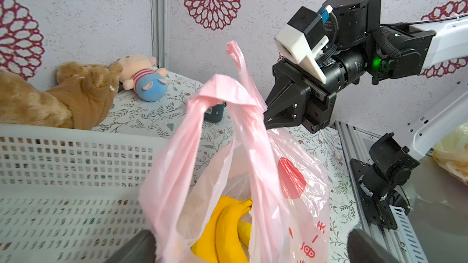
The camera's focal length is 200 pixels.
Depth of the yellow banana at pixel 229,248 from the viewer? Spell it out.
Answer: Twenty-seven centimetres.
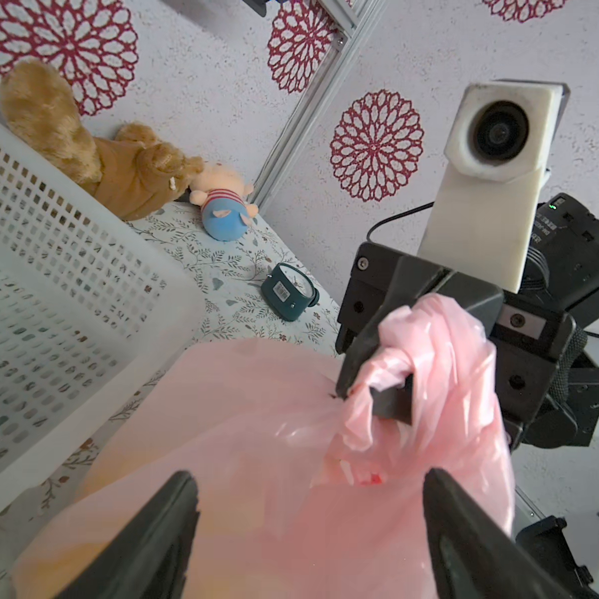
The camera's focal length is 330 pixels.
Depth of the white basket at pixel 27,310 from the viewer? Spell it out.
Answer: Thirty-two centimetres.
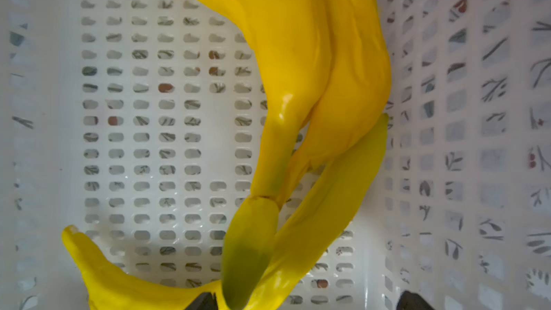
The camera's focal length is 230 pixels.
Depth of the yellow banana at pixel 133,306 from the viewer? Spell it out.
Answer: Thirteen centimetres.
